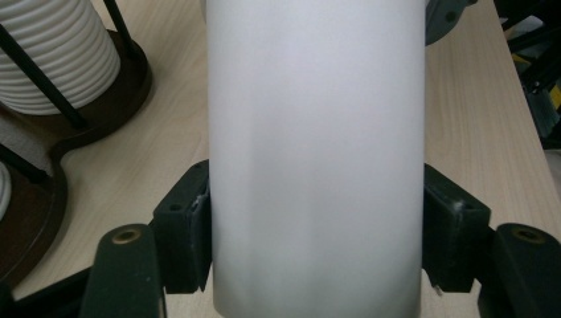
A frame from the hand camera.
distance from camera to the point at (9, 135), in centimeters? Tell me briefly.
In this image, the depth of the point at (9, 135) is roughly 16.8 cm.
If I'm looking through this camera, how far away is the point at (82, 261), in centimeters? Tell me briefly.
Seen from the camera, the point at (82, 261) lies at a depth of 14.5 cm.
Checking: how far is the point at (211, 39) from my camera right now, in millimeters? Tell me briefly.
The point at (211, 39) is at a depth of 67 mm.
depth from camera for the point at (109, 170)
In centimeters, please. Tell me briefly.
The point at (109, 170) is at a depth of 17.2 cm.
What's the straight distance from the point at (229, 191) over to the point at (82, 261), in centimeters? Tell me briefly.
A string stretched from the point at (229, 191) to the point at (82, 261) would measure 12.7 cm.
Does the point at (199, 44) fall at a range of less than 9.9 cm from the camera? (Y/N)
N
